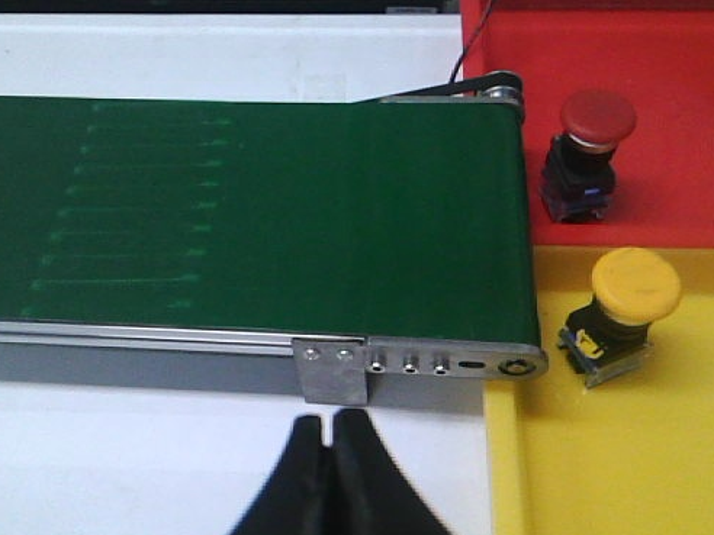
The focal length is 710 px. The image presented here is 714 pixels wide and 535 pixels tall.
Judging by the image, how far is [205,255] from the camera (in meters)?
0.347

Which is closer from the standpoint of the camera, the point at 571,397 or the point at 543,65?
the point at 571,397

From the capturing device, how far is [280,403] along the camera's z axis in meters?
0.379

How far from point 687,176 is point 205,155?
297mm

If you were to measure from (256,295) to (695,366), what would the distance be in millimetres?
233

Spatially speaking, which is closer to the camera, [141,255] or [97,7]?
[141,255]

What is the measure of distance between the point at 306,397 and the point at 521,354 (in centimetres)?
11.8

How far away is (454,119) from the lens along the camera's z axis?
1.290 feet

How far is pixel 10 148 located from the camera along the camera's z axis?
1.273 ft

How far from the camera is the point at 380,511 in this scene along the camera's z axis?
0.082 m

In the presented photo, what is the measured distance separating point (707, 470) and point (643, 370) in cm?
5.6

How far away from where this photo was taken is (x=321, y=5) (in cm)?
56.2

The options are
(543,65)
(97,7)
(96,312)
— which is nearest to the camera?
(96,312)

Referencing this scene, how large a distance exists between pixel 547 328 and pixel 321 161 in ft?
0.507

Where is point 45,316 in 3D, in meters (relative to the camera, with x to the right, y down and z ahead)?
(-0.145, 0.023, 0.329)

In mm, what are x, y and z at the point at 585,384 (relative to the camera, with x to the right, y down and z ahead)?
(119, 61, 379)

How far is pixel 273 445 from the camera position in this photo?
1.201 ft

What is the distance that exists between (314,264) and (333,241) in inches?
0.64

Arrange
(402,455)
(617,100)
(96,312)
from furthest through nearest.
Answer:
(617,100), (402,455), (96,312)

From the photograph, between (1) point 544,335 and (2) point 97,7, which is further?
(2) point 97,7

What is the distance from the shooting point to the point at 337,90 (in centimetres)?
51.1

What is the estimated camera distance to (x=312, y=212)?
0.360m

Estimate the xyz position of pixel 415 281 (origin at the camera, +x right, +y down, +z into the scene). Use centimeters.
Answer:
(2.7, 0.7, 33.6)
